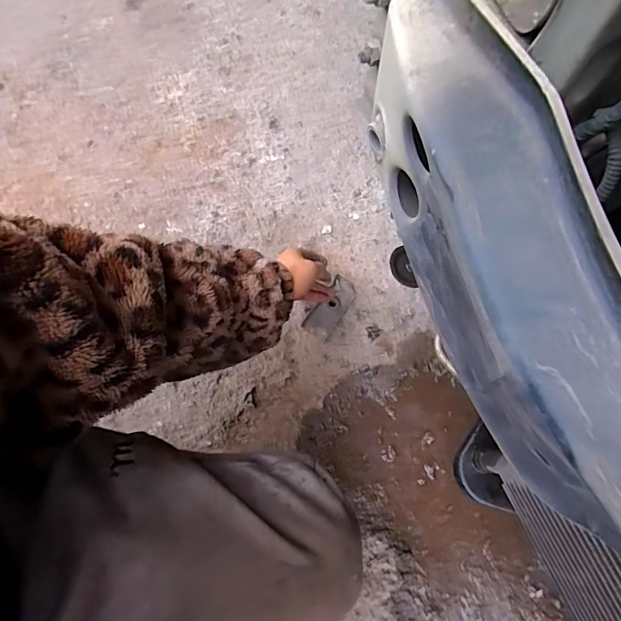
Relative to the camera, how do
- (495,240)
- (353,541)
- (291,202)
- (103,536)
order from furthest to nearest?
(291,202)
(353,541)
(103,536)
(495,240)

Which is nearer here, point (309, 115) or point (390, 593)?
point (390, 593)

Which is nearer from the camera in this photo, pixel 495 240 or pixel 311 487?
pixel 495 240

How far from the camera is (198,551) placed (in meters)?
0.354

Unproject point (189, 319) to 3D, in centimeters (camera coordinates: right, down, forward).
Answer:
(-10.8, 0.8, 40.0)

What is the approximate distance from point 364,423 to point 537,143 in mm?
552

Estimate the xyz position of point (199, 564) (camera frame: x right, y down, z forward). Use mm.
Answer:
(-87, 200, 353)

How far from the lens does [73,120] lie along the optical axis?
2.881 feet

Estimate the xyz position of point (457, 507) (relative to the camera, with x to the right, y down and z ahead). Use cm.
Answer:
(21.5, 28.7, 63.7)

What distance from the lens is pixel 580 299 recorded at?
16.6 centimetres

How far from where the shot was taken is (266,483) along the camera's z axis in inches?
16.27

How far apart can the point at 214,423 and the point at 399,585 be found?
13.61 inches

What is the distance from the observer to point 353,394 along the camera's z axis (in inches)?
27.03

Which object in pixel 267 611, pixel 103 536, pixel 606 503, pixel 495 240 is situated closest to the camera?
pixel 606 503

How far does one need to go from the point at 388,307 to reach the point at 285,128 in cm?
40.0

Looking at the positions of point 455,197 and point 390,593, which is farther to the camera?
point 390,593

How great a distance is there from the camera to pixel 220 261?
48.1cm

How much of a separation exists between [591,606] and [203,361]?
1.242 ft

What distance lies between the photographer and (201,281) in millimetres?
401

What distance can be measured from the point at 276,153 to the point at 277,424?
0.488 metres

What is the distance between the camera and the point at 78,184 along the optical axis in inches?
32.56

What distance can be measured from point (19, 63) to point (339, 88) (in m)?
0.680

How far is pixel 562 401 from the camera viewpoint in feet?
0.515
